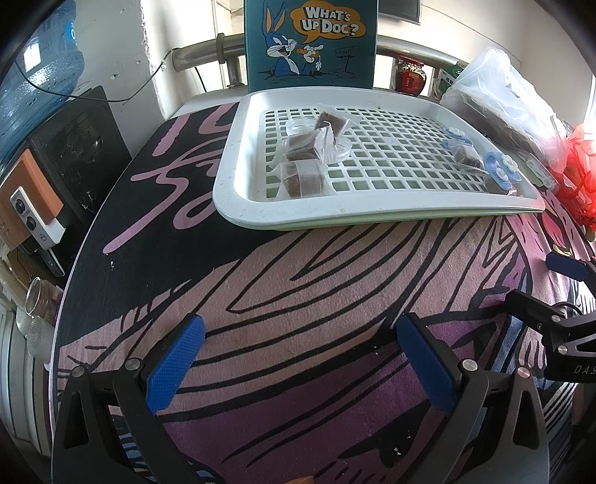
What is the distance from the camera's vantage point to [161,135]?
0.26 m

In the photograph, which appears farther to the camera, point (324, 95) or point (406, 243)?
point (324, 95)

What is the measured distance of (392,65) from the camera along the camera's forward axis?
0.40 metres

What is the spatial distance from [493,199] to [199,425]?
226mm

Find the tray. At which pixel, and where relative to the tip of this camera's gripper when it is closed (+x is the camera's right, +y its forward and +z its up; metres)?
(260, 208), offset (-0.019, -0.019, 0.055)

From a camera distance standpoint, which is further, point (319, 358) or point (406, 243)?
point (406, 243)

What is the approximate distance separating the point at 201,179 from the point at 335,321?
16.4 centimetres

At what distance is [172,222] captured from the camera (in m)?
0.16

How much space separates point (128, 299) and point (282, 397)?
0.373 ft

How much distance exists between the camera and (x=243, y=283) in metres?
0.13

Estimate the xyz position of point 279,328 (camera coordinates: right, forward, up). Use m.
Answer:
(-0.010, 0.111, -0.040)

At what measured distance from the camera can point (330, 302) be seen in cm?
12.0

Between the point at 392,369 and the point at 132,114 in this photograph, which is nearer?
the point at 392,369

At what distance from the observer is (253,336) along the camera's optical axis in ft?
0.36

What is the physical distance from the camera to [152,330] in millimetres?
107

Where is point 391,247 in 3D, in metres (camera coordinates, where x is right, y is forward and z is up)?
(0.060, 0.141, 0.001)

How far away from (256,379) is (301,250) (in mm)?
80

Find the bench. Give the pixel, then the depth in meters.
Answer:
[335,260], 0.136 meters

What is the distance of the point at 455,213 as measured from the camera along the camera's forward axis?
0.377 feet
